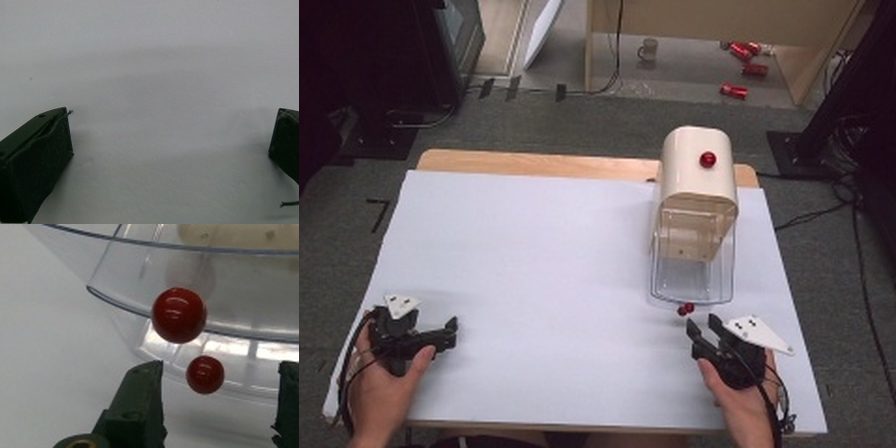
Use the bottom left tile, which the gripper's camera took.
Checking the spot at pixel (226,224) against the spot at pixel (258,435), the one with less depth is the spot at pixel (258,435).
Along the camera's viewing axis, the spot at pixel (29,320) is 26cm out.
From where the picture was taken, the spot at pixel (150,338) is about 22cm away.
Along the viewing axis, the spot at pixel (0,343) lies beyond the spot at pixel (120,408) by 17cm.
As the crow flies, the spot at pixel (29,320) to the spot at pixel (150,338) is 9cm.
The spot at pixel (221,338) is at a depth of 21cm.
